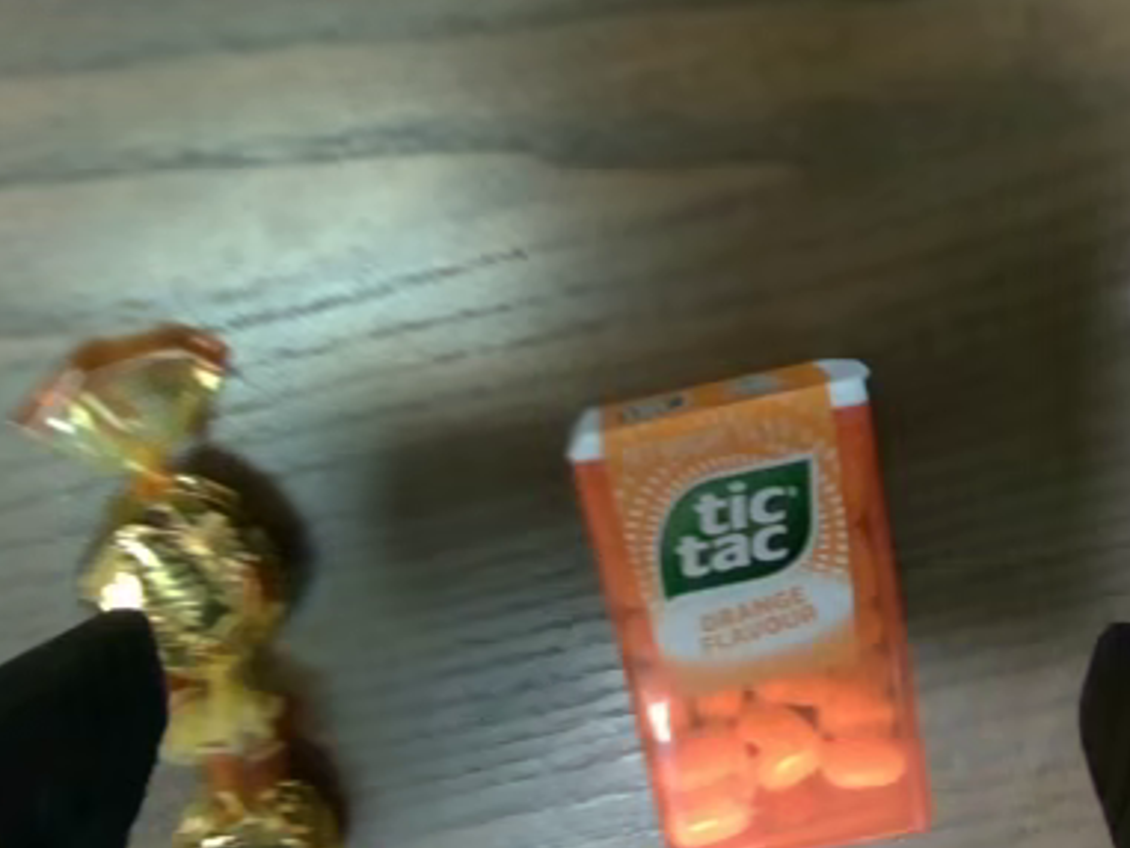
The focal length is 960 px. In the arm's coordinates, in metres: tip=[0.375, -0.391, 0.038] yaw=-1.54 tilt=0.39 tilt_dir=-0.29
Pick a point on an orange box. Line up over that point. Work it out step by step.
Orange box: pixel (725, 466)
Spot straight below the gripper: (591, 588)
Gap right in the picture ≈ 0.017 m
Gap up in the picture ≈ 0.016 m
Picture right, in the arm's axes = (cos(yaw), sin(yaw)) = (cos(-1.54), sin(-1.54)) = (0.031, -1.000)
Picture up, in the arm's axes = (-sin(yaw), cos(yaw)) = (1.000, 0.031)
Move = gap right * picture right + gap up * picture up = 0.017 * (0.031, -1.000) + 0.016 * (1.000, 0.031) = (0.017, -0.017) m
Target = tip + move = (0.375, -0.391) + (0.017, -0.017) = (0.392, -0.408) m
Length of the move = sqrt(0.017^2 + (-0.017)^2) = 0.024 m
Lined up already (within 0.02 m)? 0.024 >= 0.02, so no
